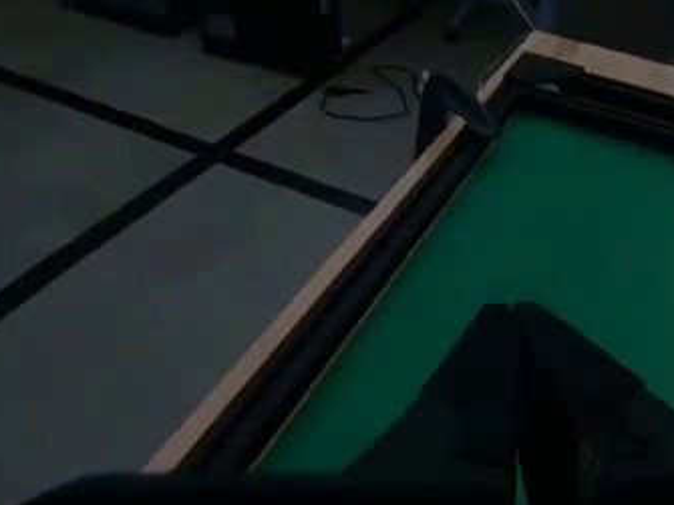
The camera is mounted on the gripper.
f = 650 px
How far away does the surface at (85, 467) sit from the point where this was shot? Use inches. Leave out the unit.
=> 49.4
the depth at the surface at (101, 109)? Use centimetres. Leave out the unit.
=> 217.5
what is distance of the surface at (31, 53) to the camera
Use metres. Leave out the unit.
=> 2.459
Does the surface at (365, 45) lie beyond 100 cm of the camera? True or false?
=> true
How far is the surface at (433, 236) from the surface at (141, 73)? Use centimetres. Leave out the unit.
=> 215.8
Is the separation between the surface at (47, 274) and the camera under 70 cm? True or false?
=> false
